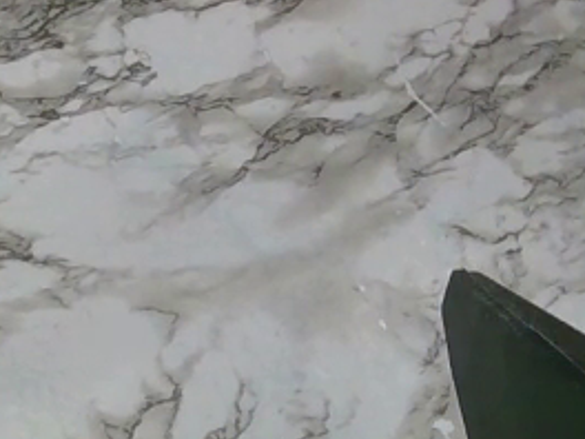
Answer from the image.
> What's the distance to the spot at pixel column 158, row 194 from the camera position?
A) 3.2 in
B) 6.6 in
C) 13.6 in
C)
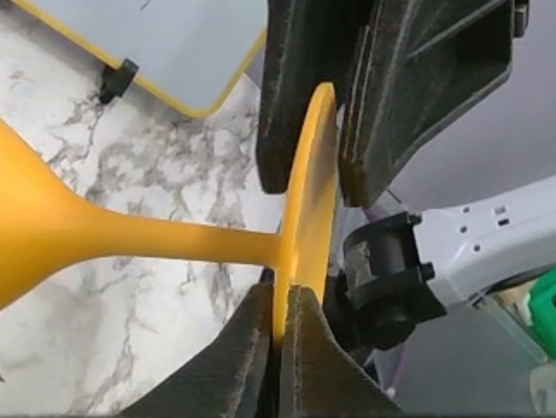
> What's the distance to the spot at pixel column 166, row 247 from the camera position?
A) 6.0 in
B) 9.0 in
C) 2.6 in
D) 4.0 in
A)
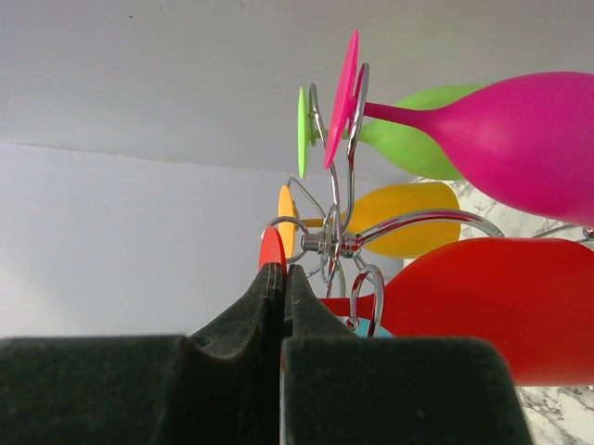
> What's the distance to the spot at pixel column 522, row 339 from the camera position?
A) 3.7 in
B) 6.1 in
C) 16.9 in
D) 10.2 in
B)
